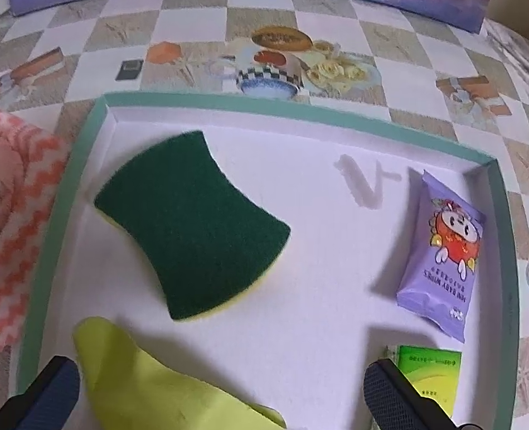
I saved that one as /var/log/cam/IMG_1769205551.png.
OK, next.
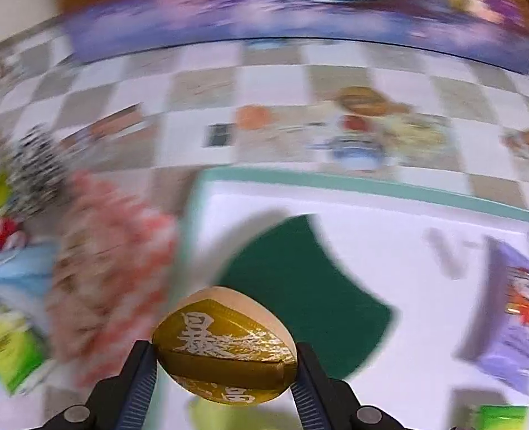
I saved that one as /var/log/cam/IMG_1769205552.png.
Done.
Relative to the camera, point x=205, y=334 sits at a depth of 9.8 cm.
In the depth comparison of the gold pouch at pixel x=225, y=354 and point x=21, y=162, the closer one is the gold pouch at pixel x=225, y=354.
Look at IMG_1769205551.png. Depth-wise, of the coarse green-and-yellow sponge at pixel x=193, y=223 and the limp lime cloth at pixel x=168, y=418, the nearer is the limp lime cloth.
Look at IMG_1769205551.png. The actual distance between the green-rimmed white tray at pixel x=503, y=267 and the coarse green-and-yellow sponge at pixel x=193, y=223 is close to 21.0 cm.
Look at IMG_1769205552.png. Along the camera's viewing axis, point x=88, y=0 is 30.0 cm out.
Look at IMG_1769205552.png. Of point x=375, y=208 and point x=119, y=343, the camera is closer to point x=119, y=343.
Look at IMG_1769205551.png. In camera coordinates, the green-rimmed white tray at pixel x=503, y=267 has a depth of 19.8 cm.
